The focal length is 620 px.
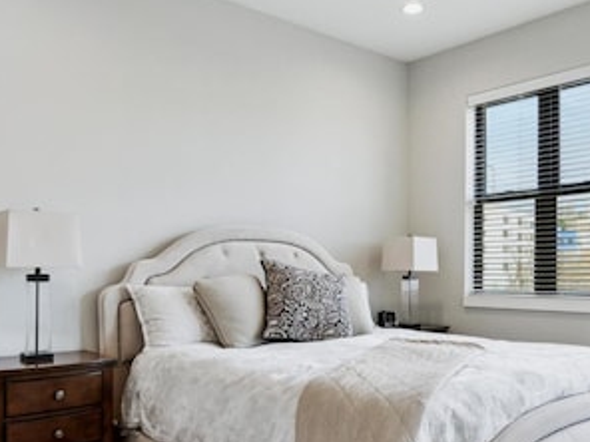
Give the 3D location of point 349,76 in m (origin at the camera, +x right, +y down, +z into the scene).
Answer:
(0.42, -1.06, 4.69)

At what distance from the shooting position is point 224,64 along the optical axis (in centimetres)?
401

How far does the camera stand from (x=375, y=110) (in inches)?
191

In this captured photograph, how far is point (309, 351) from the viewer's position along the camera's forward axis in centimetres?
292

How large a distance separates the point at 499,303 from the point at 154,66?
273 centimetres

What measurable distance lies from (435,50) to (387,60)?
382 mm

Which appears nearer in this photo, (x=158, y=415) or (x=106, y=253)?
(x=158, y=415)

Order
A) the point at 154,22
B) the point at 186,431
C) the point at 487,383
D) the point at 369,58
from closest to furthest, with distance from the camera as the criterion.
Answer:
the point at 487,383 → the point at 186,431 → the point at 154,22 → the point at 369,58

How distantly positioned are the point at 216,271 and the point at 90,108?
111cm

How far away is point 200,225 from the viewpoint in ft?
12.5

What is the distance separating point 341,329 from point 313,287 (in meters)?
0.28

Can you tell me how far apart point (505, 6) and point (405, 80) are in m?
1.21

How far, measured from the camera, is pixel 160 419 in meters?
2.73

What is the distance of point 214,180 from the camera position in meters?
3.90

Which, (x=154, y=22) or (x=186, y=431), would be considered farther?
(x=154, y=22)

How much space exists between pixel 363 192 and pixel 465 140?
0.85 meters

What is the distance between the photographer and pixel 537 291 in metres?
4.10

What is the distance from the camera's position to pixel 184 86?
3822 millimetres

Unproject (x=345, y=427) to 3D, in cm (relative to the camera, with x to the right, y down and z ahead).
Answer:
(15, 61, 177)

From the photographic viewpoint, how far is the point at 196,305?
3338 mm

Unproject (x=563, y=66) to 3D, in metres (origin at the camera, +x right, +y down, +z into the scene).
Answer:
(1.76, -1.00, 4.00)

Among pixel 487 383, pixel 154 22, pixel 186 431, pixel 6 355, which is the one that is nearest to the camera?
pixel 487 383
